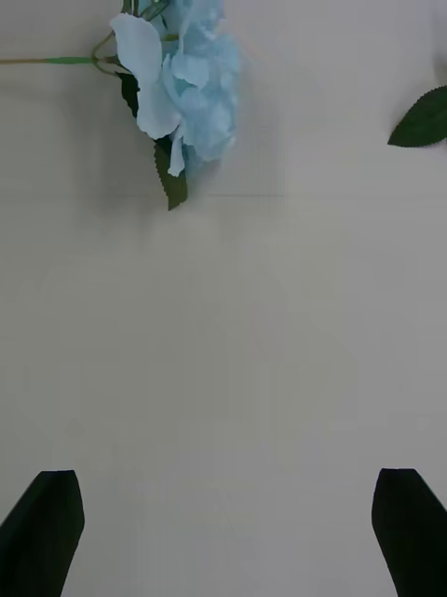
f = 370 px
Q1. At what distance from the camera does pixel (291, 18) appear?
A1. 33.2 cm

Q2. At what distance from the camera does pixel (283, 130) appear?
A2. 32.5 cm

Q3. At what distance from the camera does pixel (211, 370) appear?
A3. 30.6 cm

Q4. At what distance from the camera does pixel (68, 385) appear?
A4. 29.6 cm

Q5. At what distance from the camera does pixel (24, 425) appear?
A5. 29.1 cm

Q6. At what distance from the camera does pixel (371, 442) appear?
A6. 31.4 cm

